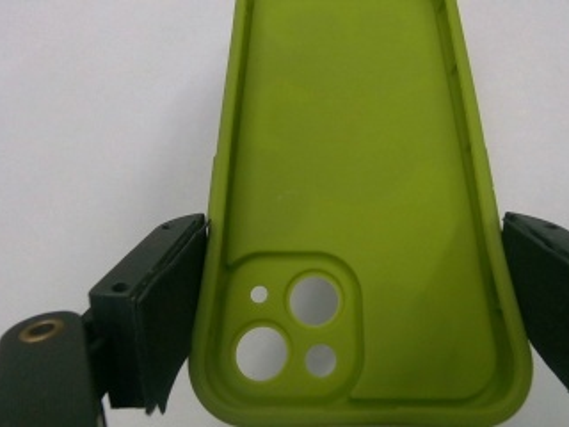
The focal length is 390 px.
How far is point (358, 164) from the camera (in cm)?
10.1
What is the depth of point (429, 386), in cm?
8.0
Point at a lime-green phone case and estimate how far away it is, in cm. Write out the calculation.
Position in the image: (351, 203)
Edges: (210, 212), (496, 212)
Span in the image = 496 − 210 = 286 px
Physical span ≈ 6.8 cm
Distance = focal length × physical span ÷ span in the image = 390 × 6.8 ÷ 286 = 9.3 cm
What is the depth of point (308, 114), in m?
0.109
